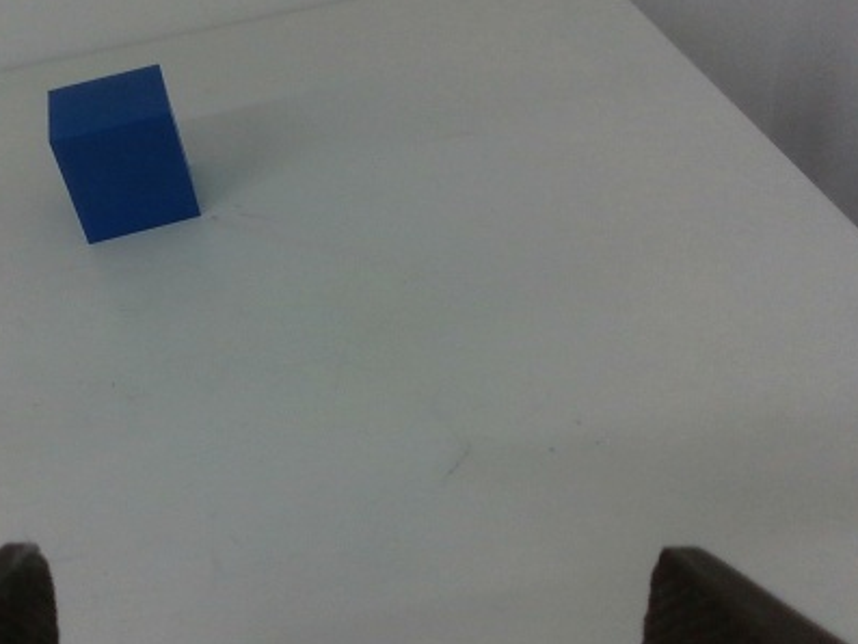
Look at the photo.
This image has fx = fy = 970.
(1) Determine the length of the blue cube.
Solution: 0.072 m
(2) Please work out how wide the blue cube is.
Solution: 0.051 m
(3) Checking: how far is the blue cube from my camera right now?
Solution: 0.410 m
